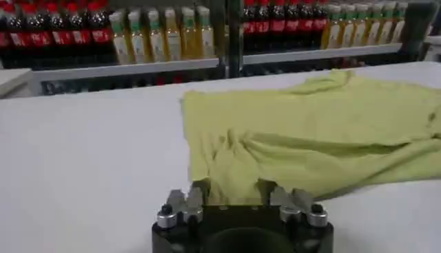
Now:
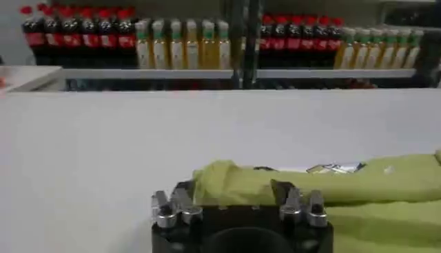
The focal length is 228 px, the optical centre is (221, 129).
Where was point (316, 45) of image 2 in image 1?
[302, 26]
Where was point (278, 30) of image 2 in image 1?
[261, 12]
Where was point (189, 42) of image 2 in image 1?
[169, 32]
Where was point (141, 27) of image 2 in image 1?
[116, 18]
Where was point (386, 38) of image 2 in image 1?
[371, 13]
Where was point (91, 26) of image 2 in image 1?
[60, 22]
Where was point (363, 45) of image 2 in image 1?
[349, 22]
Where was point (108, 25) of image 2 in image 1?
[79, 20]
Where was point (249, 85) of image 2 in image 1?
[236, 73]
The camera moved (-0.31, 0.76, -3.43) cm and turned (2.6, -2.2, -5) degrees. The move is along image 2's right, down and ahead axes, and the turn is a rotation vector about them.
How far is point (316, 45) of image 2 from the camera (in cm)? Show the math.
Match in image 1: (302, 26)
Lens distortion: small
Without the rotation = (302, 26) rotated by (-2.6, 2.2, 5) degrees = (319, 44)
Shift in x = 319 - 316 = 3 px, too small to triangulate
Estimated depth: about 108.7 cm
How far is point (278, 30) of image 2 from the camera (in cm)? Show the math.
Match in image 1: (261, 12)
Lens distortion: small
Without the rotation = (261, 12) rotated by (-2.6, 2.2, 5) degrees = (279, 28)
Shift in y = 28 - 30 = -2 px, too small to triangulate
Estimated depth: about 104.1 cm
